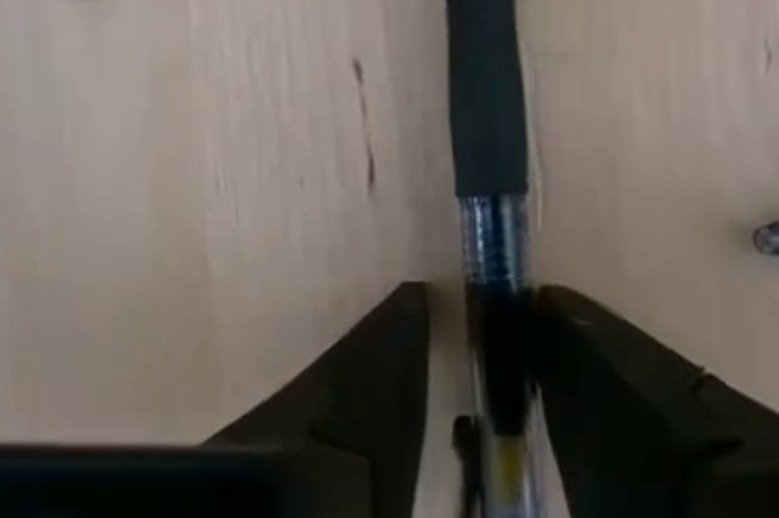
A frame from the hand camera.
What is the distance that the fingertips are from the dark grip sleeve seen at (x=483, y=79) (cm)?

4

